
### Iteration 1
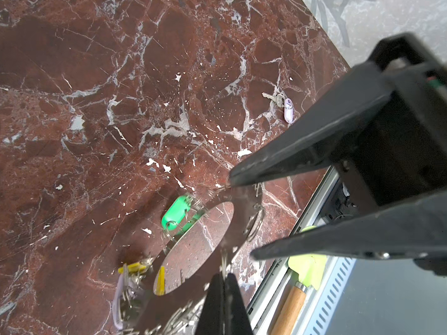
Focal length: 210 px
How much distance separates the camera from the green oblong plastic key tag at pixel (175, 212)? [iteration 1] Approximately 289 mm
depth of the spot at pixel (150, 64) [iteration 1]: Approximately 326 mm

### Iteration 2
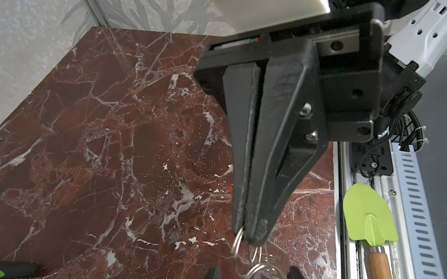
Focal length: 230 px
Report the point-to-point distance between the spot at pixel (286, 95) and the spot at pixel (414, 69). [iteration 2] Approximately 300 mm
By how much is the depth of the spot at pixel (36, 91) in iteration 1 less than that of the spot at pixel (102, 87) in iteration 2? 335 mm
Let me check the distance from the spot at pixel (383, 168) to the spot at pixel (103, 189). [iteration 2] Approximately 500 mm
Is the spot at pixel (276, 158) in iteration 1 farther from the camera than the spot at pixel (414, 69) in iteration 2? No
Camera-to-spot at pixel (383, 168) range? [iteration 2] Approximately 363 mm
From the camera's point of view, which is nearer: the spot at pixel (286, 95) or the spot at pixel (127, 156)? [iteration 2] The spot at pixel (286, 95)
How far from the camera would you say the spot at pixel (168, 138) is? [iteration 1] Approximately 314 mm
